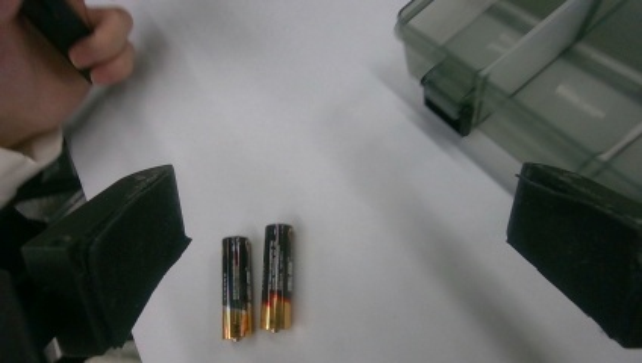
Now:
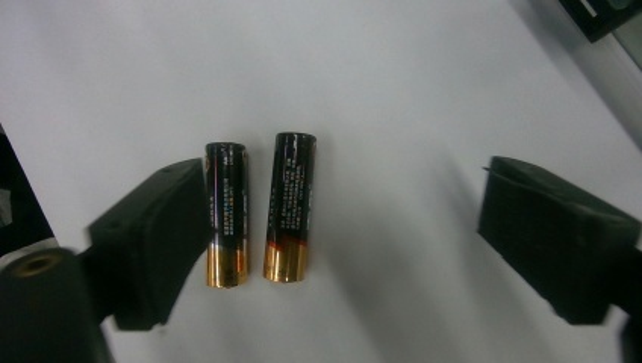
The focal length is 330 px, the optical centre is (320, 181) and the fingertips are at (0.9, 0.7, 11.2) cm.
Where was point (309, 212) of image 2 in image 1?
[289, 278]
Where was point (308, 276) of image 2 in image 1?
[295, 327]
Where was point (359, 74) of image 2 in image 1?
[319, 180]
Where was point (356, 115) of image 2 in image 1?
[320, 207]
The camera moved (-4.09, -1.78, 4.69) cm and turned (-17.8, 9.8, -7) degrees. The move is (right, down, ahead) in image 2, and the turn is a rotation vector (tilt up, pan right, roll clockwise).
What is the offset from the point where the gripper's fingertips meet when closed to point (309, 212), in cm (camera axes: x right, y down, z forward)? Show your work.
Match in image 1: (289, 278)
Lens distortion: small
With the camera's turn undone = (289, 278) rotated by (17.8, -9.8, 7) degrees = (227, 166)
Parallax in x = 227 − 309 = -82 px
Pixels from centre = 227 − 320 = -93 px
Depth = (focal length × move right − pixels from centre × move ahead) ÷ parallax = (330 × (-4.09) − (-93) × 4.69) ÷ (-82) = (-1349.7 − (-436.17)) ÷ (-82) = -913.53 ÷ (-82) = 11.1 cm
Right of the camera = (x − centre x) × depth ÷ focal length = (309 − 320) × 11.1 ÷ 330 = -0.4 cm
Down from the camera = (y − centre y) × depth ÷ focal length = (212 − 181) × 11.1 ÷ 330 = 1.0 cm
From the fingertips = (right, down, depth) − fingertips = (-0.4, 1.0, 11.1) − (0.9, 0.7, 11.2) = (-1.3, 0.3, -0.1) cm
Would closing now pinch that exact spot? yes
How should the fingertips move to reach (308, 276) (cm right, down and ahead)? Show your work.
Match in image 1: (295, 327)
Lens distortion: small
With the camera's turn undone = (295, 327) rotated by (17.8, -9.8, 7) degrees = (230, 211)
Parallax in x = 230 − 308 = -78 px
Pixels from centre = 230 − 320 = -90 px
Depth = (focal length × move right − pixels from centre × move ahead) ÷ parallax = (330 × (-4.09) − (-90) × 4.69) ÷ (-78) = (-1349.7 − (-422.1)) ÷ (-78) = -927.6 ÷ (-78) = 11.9 cm
Right of the camera = (x − centre x) × depth ÷ focal length = (308 − 320) × 11.9 ÷ 330 = -0.4 cm
Down from the camera = (y − centre y) × depth ÷ focal length = (276 − 181) × 11.9 ÷ 330 = 3.4 cm
From the fingertips = (right, down, depth) − fingertips = (-0.4, 3.4, 11.9) − (0.9, 0.7, 11.2) = (-1.3, 2.7, 0.7) cm
Would closing now pinch that exact spot? no
